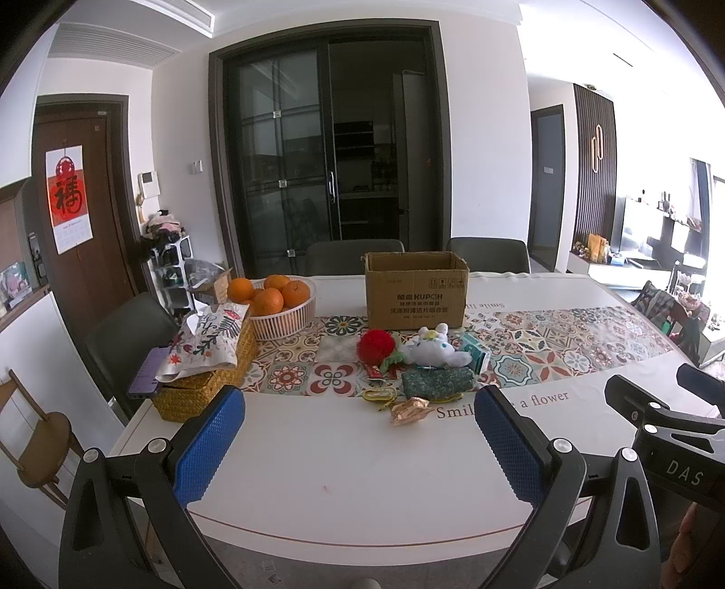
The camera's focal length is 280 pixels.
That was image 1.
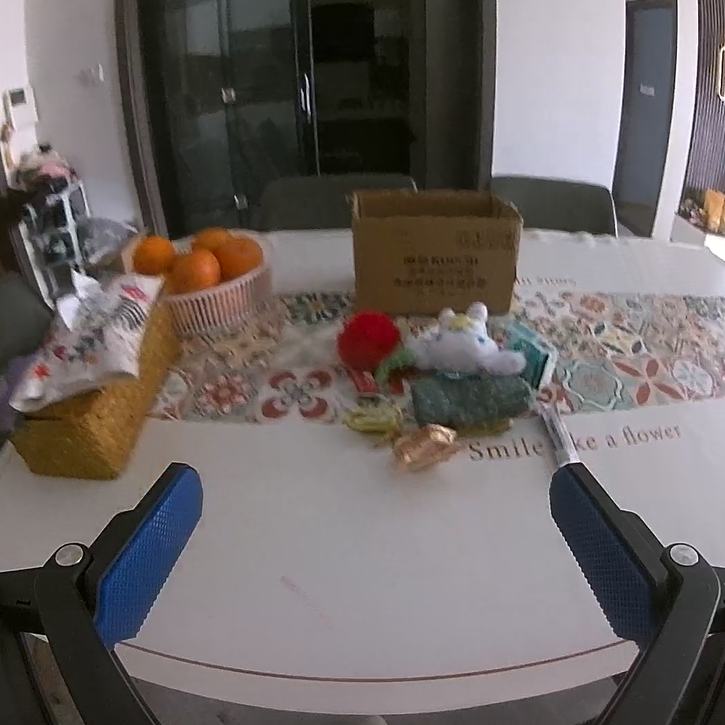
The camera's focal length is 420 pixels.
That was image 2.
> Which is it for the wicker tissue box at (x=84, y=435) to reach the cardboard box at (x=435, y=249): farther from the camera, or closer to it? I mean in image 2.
Farther
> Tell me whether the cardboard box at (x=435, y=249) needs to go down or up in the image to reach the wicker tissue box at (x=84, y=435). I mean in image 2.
Down
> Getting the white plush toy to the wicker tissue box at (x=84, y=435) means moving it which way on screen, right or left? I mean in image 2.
Left
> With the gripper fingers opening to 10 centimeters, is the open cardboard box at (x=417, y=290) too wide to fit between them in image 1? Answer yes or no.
Yes
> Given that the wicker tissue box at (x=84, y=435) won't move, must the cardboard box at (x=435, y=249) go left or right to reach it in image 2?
Left
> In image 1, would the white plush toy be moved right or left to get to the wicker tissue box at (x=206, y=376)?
Left
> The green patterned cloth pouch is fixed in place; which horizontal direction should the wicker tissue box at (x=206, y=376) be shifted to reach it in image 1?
Right
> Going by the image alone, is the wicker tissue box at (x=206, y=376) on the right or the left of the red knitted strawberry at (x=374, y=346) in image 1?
Left
